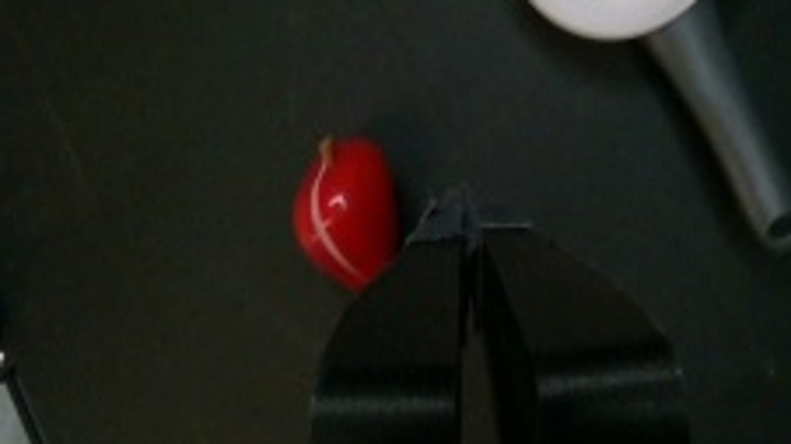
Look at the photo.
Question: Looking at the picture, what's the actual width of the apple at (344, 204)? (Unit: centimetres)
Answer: Approximately 5.1 cm.

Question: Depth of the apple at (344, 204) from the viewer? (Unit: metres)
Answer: I'd say 0.270 m.

